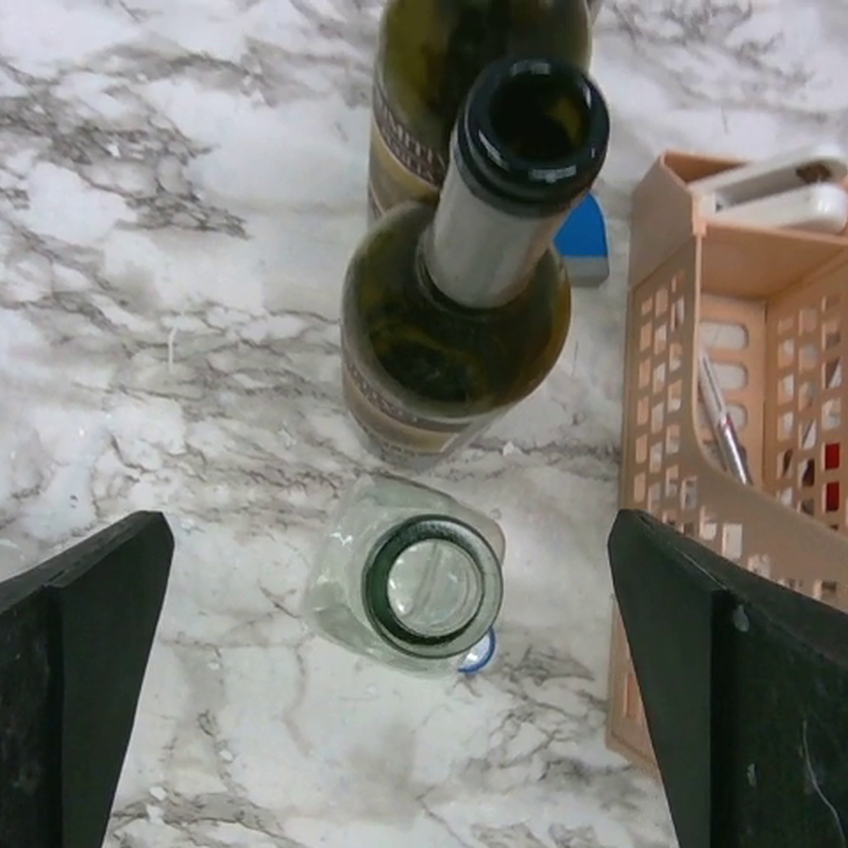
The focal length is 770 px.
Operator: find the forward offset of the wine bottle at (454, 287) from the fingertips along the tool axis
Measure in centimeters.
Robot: 7.4 cm
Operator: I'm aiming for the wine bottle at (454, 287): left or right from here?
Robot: right
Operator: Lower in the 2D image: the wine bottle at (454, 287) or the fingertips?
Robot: the fingertips
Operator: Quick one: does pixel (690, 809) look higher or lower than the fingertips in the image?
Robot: lower
